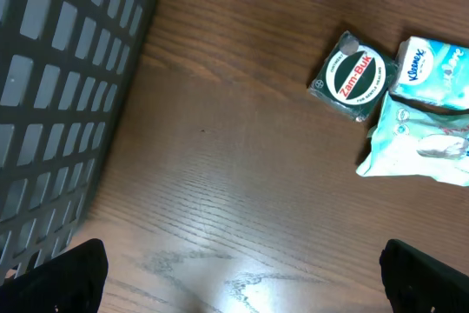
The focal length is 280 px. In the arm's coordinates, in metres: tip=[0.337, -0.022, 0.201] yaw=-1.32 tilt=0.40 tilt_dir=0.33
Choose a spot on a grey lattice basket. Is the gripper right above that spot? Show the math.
Grey lattice basket: pixel (39, 113)
Spot straight below the gripper: (246, 176)
Gap right in the picture: about -0.120 m
Gap up in the picture: about 0.054 m
Picture right, in the arm's axes = (cos(yaw), sin(yaw)) = (cos(-1.32), sin(-1.32)) = (0.248, -0.969)
Picture up, in the arm's axes = (-sin(yaw), cos(yaw)) = (0.969, 0.248)
Move = gap right * picture right + gap up * picture up = -0.120 * (0.248, -0.969) + 0.054 * (0.969, 0.248) = (0.023, 0.130) m
Goal = tip + move = (0.337, -0.022) + (0.023, 0.130) = (0.360, 0.108) m
Distance to move = sqrt(0.023^2 + 0.130^2) = 0.132 m
Lined up (within 0.02 m)? 0.132 >= 0.02, so no
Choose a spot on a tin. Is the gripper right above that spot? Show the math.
Tin: pixel (353, 76)
Spot straight below the gripper: (246, 176)
Gap right in the picture: about 0.102 m
Gap up in the picture: about 0.101 m
Picture right, in the arm's axes = (cos(yaw), sin(yaw)) = (cos(-1.32), sin(-1.32)) = (0.248, -0.969)
Picture up, in the arm's axes = (-sin(yaw), cos(yaw)) = (0.969, 0.248)
Move = gap right * picture right + gap up * picture up = 0.102 * (0.248, -0.969) + 0.101 * (0.969, 0.248) = (0.123, -0.074) m
Goal = tip + move = (0.337, -0.022) + (0.123, -0.074) = (0.460, -0.096) m
Distance to move = sqrt(0.123^2 + (-0.074)^2) = 0.144 m
Lined up (within 0.02 m)? 0.144 >= 0.02, so no
